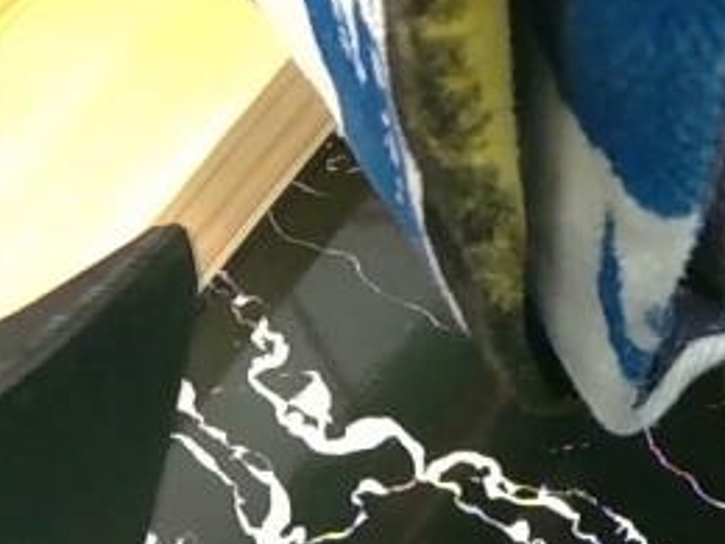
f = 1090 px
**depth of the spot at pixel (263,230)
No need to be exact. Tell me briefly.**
The depth of the spot at pixel (263,230) is 19 in.

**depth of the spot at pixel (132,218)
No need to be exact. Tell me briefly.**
The depth of the spot at pixel (132,218) is 17 in.

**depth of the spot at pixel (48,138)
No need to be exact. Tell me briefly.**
The depth of the spot at pixel (48,138) is 22 in.

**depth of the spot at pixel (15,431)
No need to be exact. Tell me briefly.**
The depth of the spot at pixel (15,431) is 4 in.

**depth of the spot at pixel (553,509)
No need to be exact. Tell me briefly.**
The depth of the spot at pixel (553,509) is 15 in.

